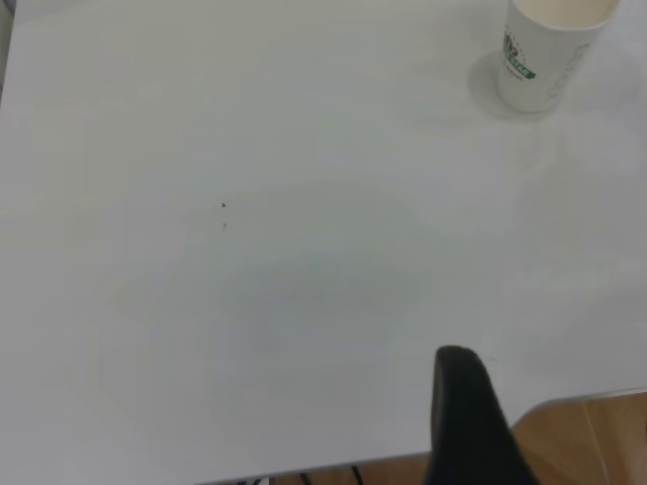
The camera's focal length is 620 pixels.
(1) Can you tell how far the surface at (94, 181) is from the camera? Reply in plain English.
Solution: It's about 56.9 centimetres away.
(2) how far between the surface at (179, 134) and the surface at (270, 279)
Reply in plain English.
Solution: That's roughly 17.8 centimetres.
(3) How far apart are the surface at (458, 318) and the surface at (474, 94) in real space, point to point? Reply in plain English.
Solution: They're about 23.1 centimetres apart.
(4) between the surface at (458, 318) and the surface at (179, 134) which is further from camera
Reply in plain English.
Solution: The surface at (179, 134) is further.
